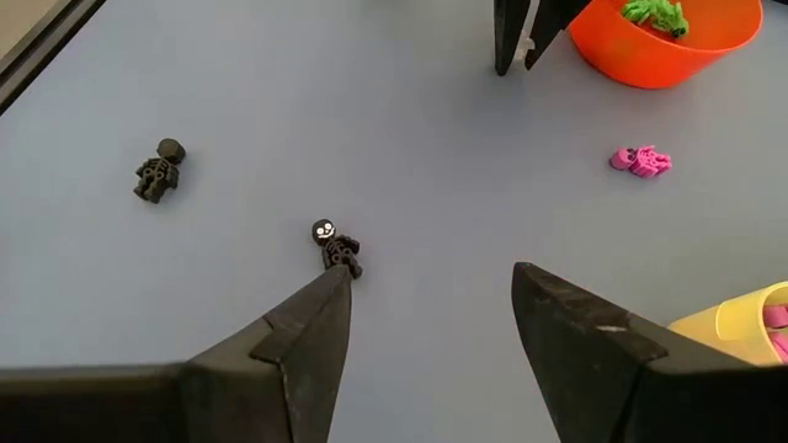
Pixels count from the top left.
| the yellow bin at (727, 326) lateral displacement from the fingertips | Right by 5.0 in |
| gripper line to the yellow bin, vertical (wrist cam) | Down by 1.7 in |
